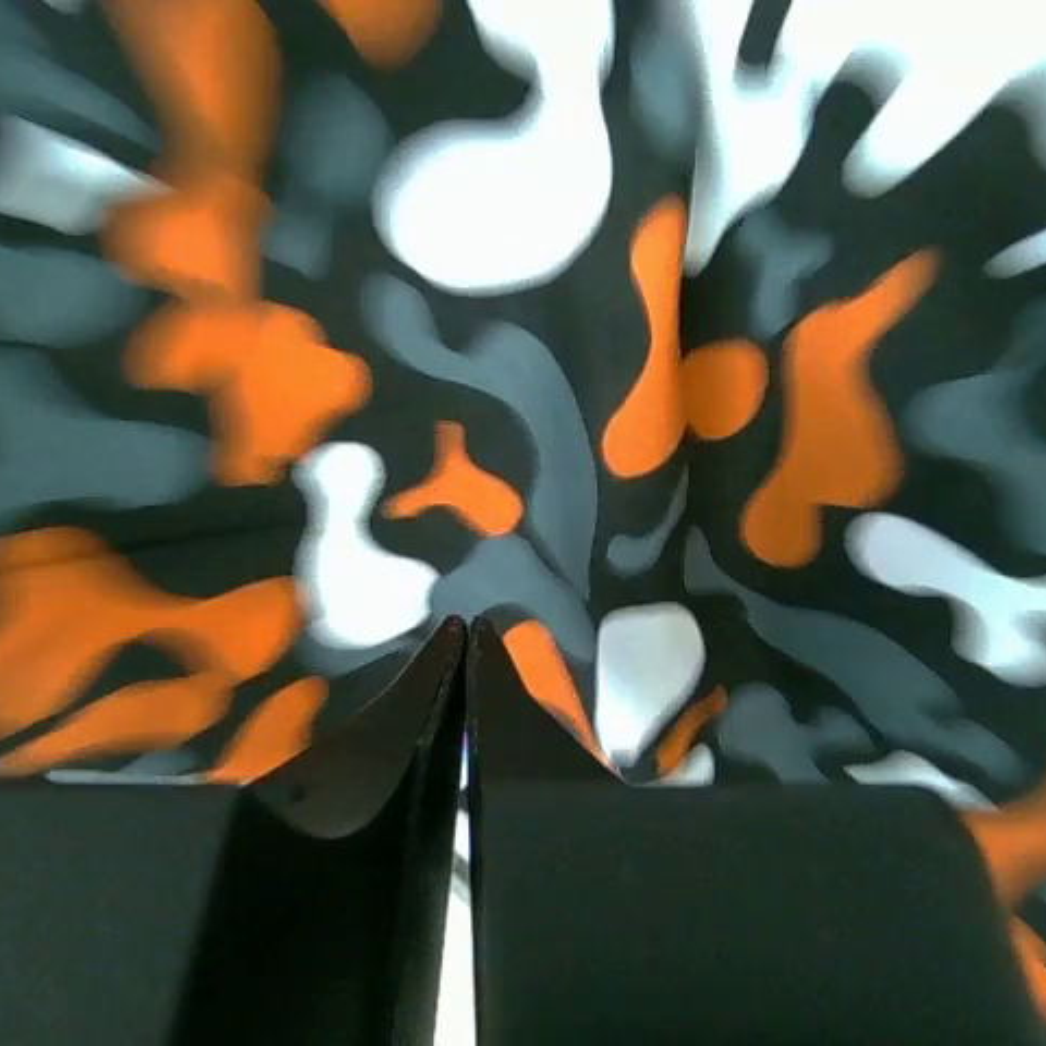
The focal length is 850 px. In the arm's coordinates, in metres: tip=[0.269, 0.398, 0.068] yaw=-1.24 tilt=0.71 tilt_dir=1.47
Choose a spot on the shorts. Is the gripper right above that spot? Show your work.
Shorts: pixel (504, 327)
Going straight down, the gripper lands at: (607, 524)
Error right in the picture ≈ -0.024 m
Error up in the picture ≈ 0.038 m
Picture right, in the arm's axes = (cos(yaw), sin(yaw)) = (cos(-1.24), sin(-1.24)) = (0.325, -0.946)
Picture up, in the arm's axes = (-sin(yaw), cos(yaw)) = (0.946, 0.325)
Move = error right × picture right + error up × picture up = -0.024 × (0.325, -0.946) + 0.038 × (0.946, 0.325) = (0.028, 0.035) m
New position = tip + move = (0.269, 0.398) + (0.028, 0.035) = (0.297, 0.433) m
Length of the move = √(0.028² + 0.035²) = 0.045 m
Lined up (within 0.02 m)? 0.045 ≥ 0.02, so no
